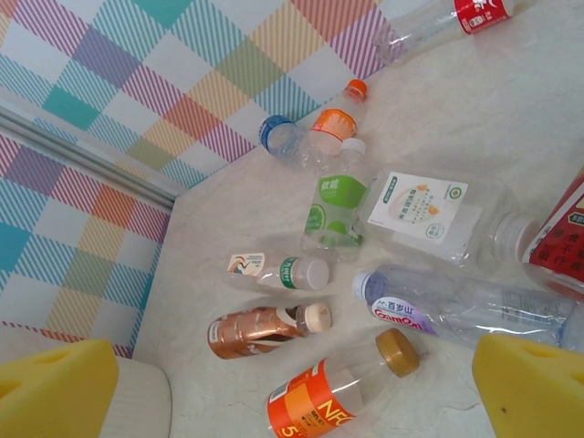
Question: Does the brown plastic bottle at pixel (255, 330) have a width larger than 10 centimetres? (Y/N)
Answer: N

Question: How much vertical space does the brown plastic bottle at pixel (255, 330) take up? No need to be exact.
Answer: 6 centimetres

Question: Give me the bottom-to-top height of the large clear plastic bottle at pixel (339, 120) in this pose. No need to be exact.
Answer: 6 centimetres

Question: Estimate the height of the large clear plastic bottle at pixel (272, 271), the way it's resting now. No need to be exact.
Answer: 6 centimetres

